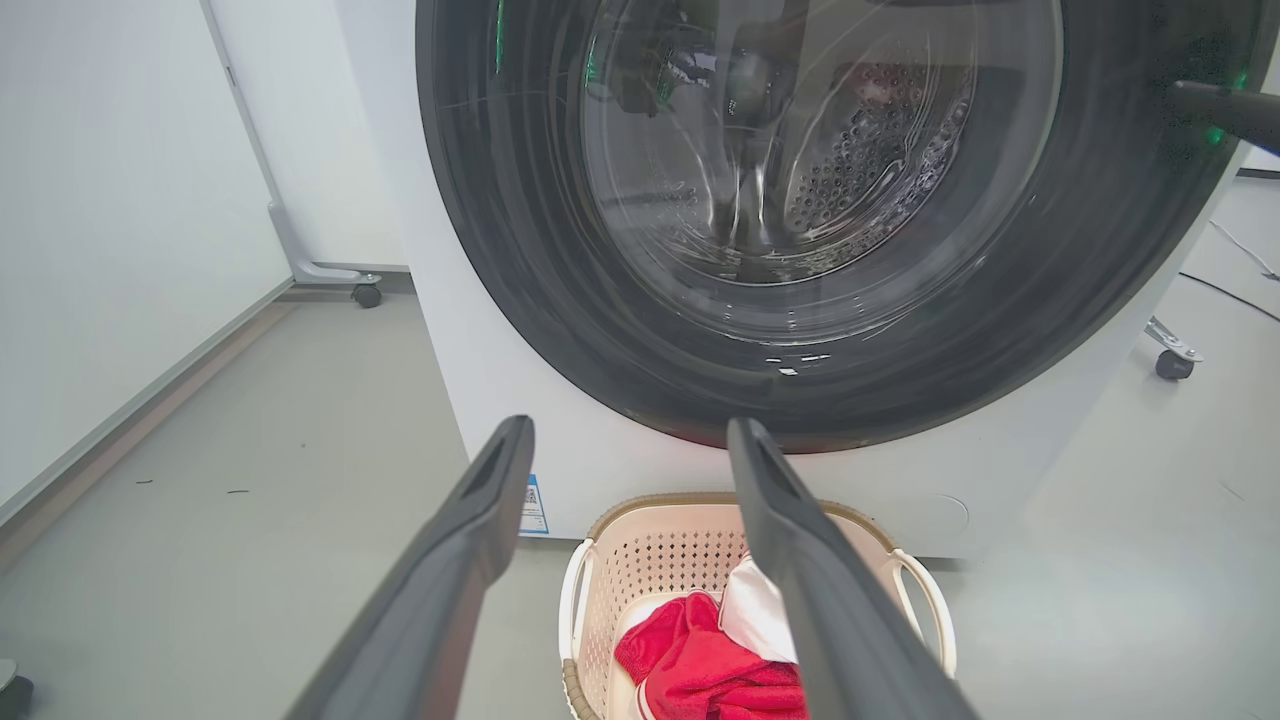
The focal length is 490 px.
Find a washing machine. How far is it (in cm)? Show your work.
Position in the image: (820, 216)
Opposite edges: (414, 278), (1171, 278)
Apparent span = 1171 − 414 = 757 px
True span ≈ 56.5 cm
Depth = focal length × true span ÷ apparent span = 490 × 56.5 ÷ 757 = 36.6 cm
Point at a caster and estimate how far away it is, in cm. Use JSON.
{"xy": [366, 293], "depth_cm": 110.4}
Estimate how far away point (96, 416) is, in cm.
65.9
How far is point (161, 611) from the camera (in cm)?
51.7
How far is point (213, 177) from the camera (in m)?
0.830
